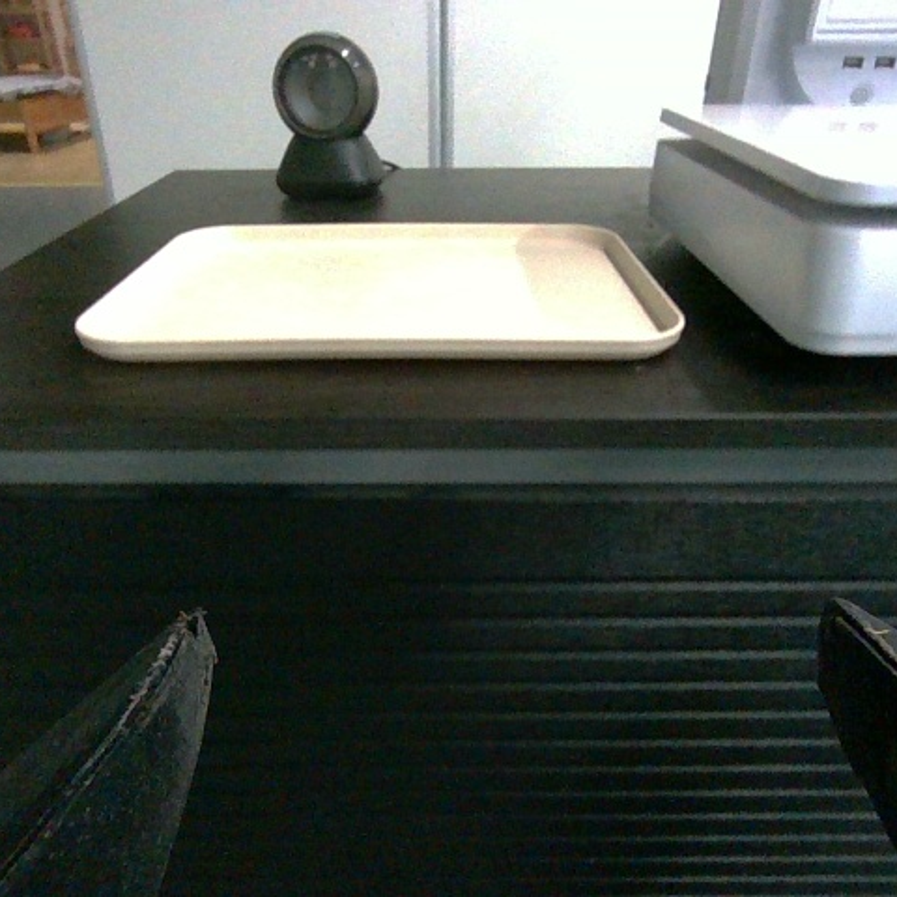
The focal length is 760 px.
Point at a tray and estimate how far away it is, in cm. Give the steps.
Pixel: (387, 290)
Edges: (107, 293), (662, 290)
Size in the image = √((662 - 107)² + (293 - 290)²) = 555 px
Actual size ≈ 30.7 cm
Depth = focal length · actual size / size in the image = 760 · 30.7 / 555 = 42.0 cm
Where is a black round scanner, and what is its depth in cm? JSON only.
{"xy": [324, 118], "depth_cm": 66.3}
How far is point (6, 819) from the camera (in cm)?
6.5
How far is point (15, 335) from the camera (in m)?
0.40
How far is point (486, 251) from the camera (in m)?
0.52
